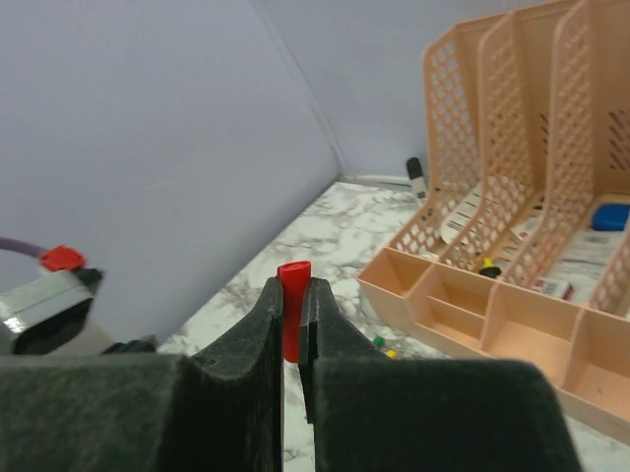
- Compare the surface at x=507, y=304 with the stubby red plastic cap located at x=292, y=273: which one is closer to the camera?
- The stubby red plastic cap located at x=292, y=273.
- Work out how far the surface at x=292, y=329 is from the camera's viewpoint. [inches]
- 4.8 in.
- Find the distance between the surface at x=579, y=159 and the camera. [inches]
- 18.4 in.
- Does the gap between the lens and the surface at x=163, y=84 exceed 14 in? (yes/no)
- Yes.
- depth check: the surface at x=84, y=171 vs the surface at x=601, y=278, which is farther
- The surface at x=84, y=171.
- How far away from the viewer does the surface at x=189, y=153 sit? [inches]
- 28.6 in.
